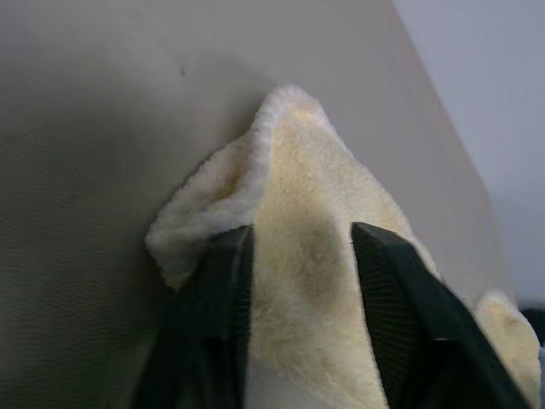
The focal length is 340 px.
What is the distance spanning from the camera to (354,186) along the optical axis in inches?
5.72

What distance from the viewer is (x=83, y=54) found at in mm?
86

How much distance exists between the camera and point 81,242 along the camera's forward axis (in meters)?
0.08

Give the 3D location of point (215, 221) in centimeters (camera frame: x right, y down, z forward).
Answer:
(-1.6, 0.4, 9.5)

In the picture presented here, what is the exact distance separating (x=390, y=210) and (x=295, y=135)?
8.3 centimetres

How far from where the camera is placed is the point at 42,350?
0.07 meters

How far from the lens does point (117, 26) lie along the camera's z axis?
0.10 metres

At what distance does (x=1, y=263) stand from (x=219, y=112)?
0.07 m

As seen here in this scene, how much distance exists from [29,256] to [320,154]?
0.325 feet

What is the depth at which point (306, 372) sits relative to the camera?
107 millimetres

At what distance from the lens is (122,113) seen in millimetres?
91

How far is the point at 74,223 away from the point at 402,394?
81mm

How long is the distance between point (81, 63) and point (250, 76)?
0.07 meters

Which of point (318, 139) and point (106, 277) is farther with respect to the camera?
point (318, 139)

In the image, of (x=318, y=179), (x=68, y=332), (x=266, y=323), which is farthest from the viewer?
(x=318, y=179)

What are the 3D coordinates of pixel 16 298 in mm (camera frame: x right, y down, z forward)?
(-52, 19, 67)

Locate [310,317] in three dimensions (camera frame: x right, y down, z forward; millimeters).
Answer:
(12, 35, 105)

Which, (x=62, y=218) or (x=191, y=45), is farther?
(x=191, y=45)

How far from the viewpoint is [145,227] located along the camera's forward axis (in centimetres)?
8.7

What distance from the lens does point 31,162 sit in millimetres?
72

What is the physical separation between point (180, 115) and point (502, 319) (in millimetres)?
404

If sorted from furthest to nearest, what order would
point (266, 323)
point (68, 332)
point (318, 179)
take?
point (318, 179), point (266, 323), point (68, 332)

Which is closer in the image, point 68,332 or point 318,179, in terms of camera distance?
point 68,332
